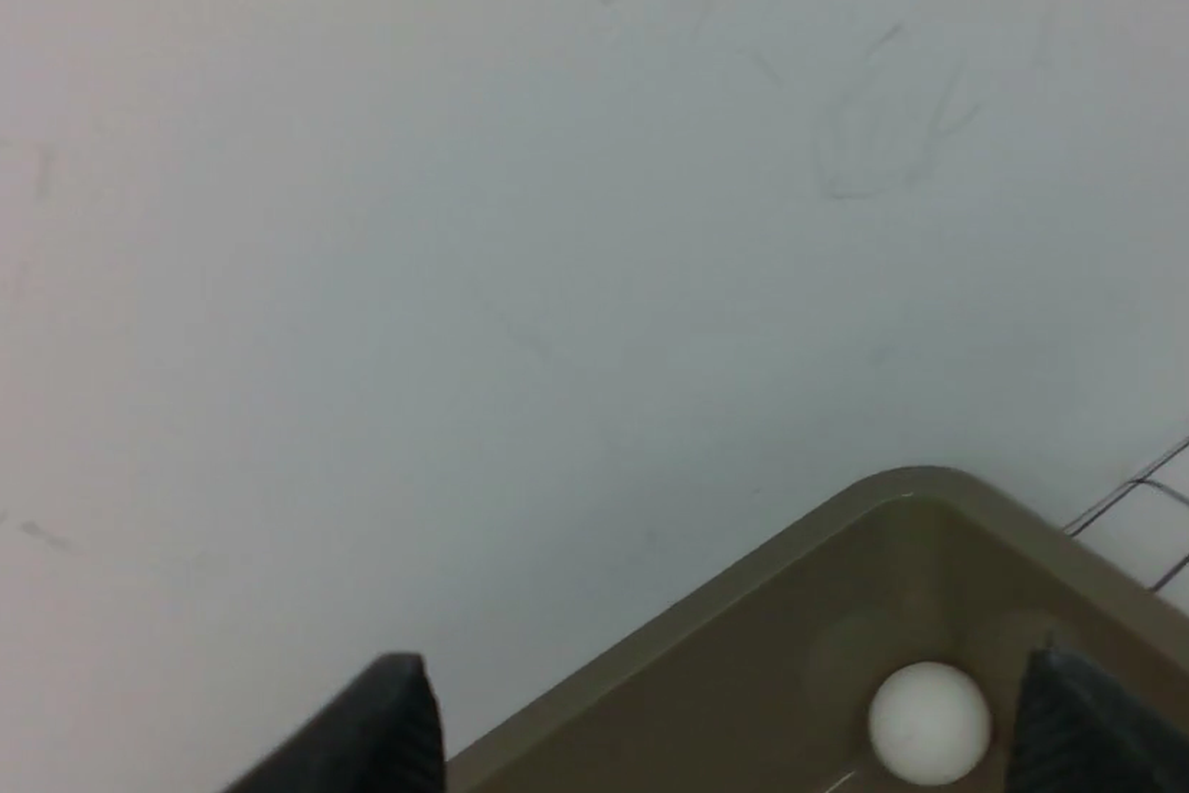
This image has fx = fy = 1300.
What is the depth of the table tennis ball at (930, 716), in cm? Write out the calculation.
Actual size ≈ 4.1 cm
Opposite edges: (930, 662), (930, 785)
Apparent size = 785 − 662 = 123 px
Depth = focal length × actual size ÷ apparent size = 1300 × 4.1 ÷ 123 = 43.3 cm
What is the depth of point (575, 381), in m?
0.357
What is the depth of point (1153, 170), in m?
0.447
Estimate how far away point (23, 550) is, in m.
0.295
